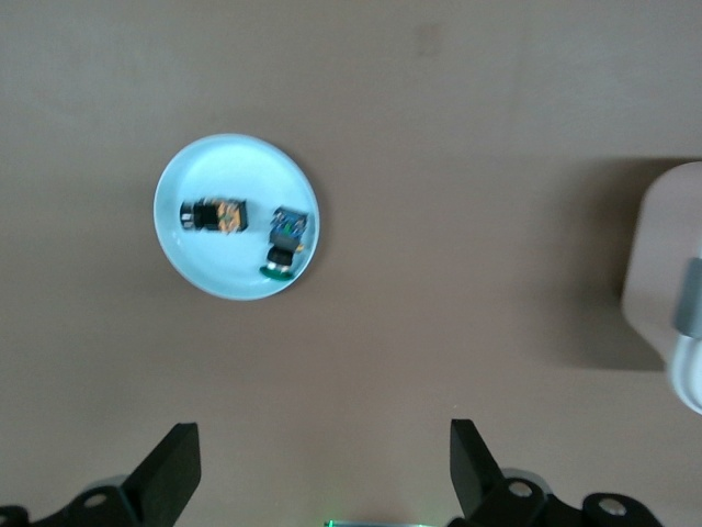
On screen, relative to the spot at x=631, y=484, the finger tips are higher.
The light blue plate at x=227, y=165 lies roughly 37.1 centimeters from the fingertips.
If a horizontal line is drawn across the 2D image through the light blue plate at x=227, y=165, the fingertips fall below it.
